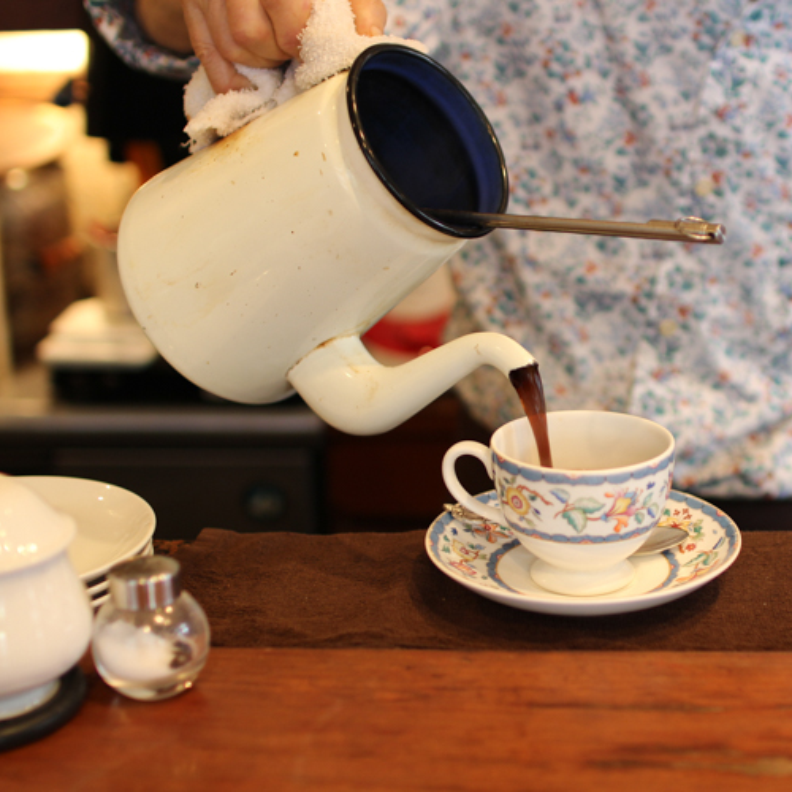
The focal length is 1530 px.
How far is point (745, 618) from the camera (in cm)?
69.7
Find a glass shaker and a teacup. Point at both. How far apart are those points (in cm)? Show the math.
Glass shaker: pixel (149, 631), depth ≈ 62.7 cm
Teacup: pixel (575, 495), depth ≈ 69.0 cm
Offset across the image ≈ 18.2 cm
Depth offset = 69.0 − 62.7 = 6.3 cm
Distance = √(offset across the image² + depth offset²) = √(18.2² + 6.3²) = 19.3 cm
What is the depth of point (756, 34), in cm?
90.2
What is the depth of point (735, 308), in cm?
96.7
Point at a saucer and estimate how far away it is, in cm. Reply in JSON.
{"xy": [648, 586], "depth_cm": 72.3}
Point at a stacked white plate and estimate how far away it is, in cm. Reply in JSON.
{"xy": [99, 526], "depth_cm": 74.4}
